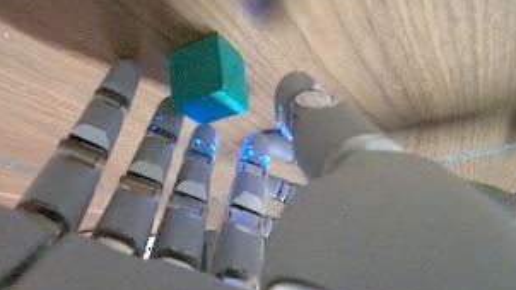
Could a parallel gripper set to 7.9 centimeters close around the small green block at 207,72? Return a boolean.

True

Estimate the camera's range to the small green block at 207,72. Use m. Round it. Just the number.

0.16

